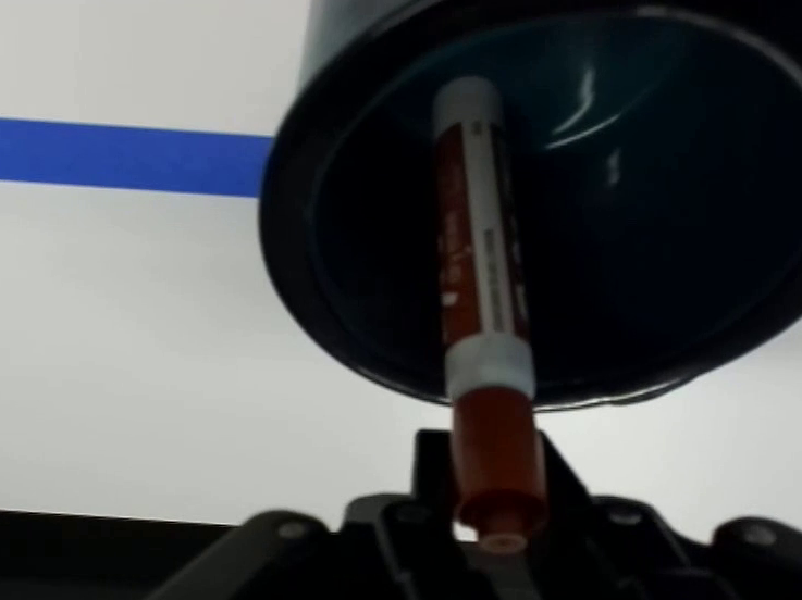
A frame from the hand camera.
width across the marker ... 1.6 centimetres
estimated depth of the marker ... 15.5 centimetres
